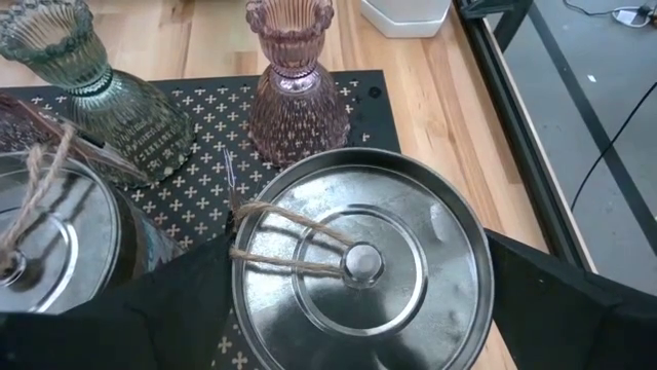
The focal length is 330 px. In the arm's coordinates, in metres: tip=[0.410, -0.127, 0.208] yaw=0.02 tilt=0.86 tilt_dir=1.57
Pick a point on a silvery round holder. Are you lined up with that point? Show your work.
Silvery round holder: at (361, 261)
Spot straight below the gripper: (356, 244)
Gap right in the picture ≈ 0.001 m
Gap up in the picture ≈ -0.006 m
Picture right, in the arm's axes = (cos(yaw), sin(yaw)) = (cos(0.02), sin(0.02)) = (1.000, 0.020)
Picture up, in the arm's axes = (-sin(yaw), cos(yaw)) = (-0.020, 1.000)
Move = gap right * picture right + gap up * picture up = 0.001 * (1.000, 0.020) + (-0.006) * (-0.020, 1.000) = (0.001, -0.006) m
New position = tip + move = (0.410, -0.127) + (0.001, -0.006) = (0.411, -0.133) m
Distance to move = sqrt(0.001^2 + (-0.006)^2) = 0.006 m
Lined up (within 0.02 m)? 0.006 < 0.02, so yes
